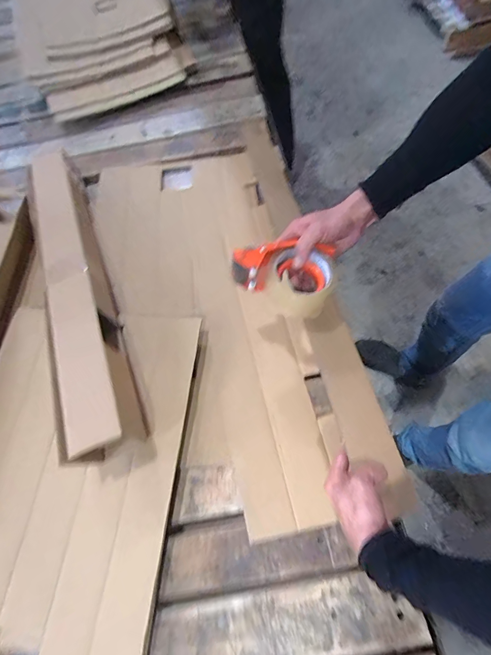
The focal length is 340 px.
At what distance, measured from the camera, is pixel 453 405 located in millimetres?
1102

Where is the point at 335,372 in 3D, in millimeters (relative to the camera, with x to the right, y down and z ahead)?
(150, 76, 566)

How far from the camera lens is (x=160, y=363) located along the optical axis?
1.984ft

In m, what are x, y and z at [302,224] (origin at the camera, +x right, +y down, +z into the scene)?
(0.080, -0.146, 0.484)

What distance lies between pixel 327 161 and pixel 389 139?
1.165 ft

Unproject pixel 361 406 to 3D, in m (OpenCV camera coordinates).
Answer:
(0.185, 0.127, 0.543)

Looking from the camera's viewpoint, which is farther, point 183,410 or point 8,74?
point 8,74

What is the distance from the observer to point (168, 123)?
902 mm

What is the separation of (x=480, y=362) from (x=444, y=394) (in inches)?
6.52

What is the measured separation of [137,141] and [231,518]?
2.972 feet

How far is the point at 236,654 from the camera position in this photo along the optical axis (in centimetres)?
46.0

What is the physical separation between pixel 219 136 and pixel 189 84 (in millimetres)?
217

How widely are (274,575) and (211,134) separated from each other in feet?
3.07

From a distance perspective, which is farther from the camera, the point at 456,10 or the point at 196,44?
the point at 456,10

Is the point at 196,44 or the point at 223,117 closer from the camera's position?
the point at 223,117

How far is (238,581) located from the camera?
19.37 inches

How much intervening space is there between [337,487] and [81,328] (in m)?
0.47

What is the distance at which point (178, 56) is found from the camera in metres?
0.95

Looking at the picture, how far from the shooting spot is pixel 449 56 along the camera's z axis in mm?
1644

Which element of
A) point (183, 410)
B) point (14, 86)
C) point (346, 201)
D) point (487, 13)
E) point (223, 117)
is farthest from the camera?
point (487, 13)

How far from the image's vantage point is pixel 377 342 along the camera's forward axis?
118.1 centimetres

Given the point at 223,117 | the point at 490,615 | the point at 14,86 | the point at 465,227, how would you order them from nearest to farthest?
the point at 490,615, the point at 223,117, the point at 14,86, the point at 465,227

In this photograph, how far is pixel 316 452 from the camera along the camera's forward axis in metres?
0.56
